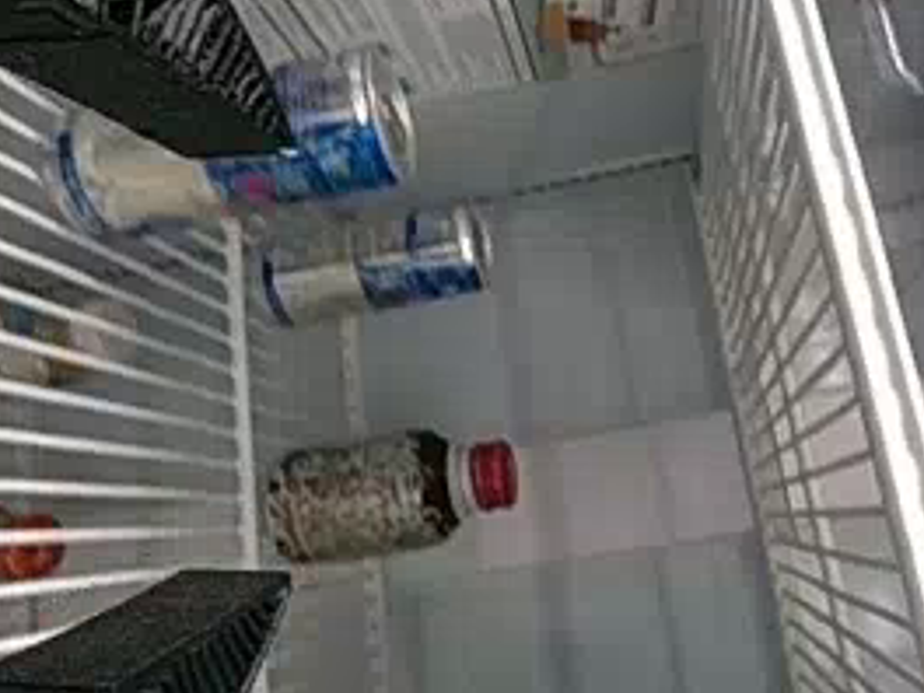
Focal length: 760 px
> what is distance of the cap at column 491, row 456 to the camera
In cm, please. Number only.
40.1
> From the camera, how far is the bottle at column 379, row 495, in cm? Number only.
39.0
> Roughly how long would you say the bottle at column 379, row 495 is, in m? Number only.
0.131
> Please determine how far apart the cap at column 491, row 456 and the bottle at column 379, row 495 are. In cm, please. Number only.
6.0
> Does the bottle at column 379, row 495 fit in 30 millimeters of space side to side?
no
